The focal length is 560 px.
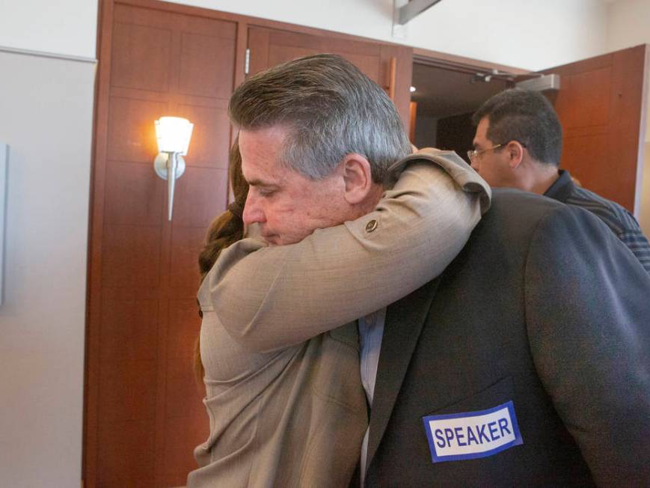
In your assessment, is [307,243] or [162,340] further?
[162,340]

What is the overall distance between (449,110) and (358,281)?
577 cm

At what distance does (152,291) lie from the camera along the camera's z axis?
2.86 meters

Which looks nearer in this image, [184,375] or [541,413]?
[541,413]

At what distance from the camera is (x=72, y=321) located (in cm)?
271

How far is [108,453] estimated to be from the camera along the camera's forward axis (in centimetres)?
282

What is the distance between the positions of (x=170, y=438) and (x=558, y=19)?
353 centimetres

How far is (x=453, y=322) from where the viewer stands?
0.78 meters

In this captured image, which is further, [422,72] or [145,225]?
[422,72]

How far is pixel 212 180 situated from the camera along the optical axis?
2933 mm

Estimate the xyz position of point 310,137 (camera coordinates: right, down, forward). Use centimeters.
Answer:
(-2, -16, 86)

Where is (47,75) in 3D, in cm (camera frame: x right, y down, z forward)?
(-130, -79, 261)

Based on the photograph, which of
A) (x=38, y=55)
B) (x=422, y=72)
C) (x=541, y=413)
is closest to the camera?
(x=541, y=413)

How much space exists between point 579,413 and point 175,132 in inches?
93.7

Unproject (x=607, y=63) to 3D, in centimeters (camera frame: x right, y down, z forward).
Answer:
(155, -99, 305)

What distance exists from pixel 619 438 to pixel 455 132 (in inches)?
240

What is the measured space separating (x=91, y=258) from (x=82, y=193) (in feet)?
1.06

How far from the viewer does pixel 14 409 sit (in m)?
2.64

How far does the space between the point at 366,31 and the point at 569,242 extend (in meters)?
2.73

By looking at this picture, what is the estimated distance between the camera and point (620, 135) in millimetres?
3007

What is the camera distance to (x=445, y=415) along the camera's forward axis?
0.75 meters

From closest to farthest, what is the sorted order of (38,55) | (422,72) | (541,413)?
(541,413) → (38,55) → (422,72)

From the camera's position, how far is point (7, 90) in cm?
257
